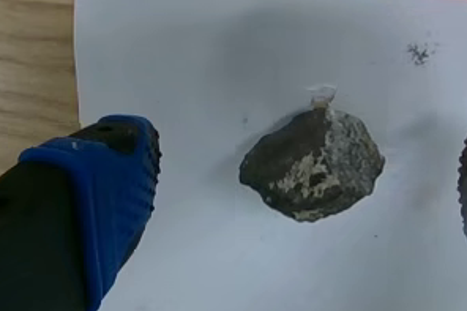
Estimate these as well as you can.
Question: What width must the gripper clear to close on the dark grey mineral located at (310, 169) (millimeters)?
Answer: Roughly 25 millimeters

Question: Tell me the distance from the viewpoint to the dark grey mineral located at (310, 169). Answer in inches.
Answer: Roughly 4.8 inches

